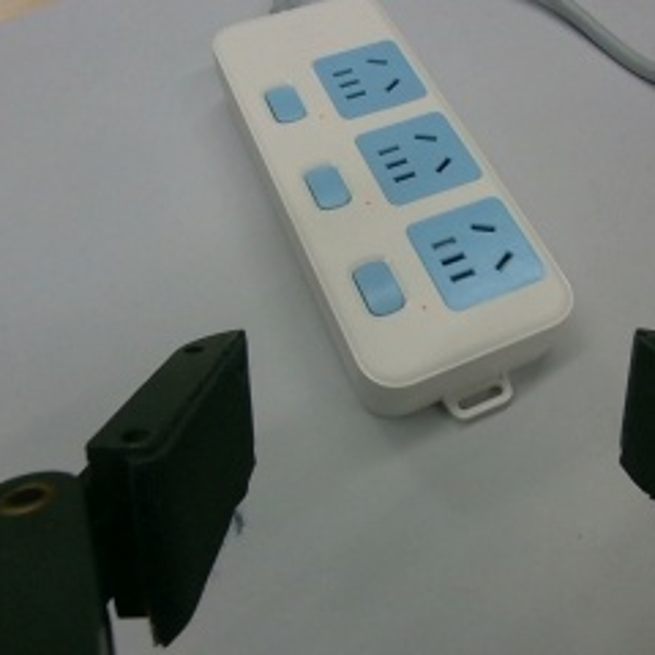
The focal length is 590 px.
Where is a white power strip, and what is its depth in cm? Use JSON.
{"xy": [435, 277], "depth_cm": 18.1}
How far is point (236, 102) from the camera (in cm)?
21.8
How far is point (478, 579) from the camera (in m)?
0.169
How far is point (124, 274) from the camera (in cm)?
21.3
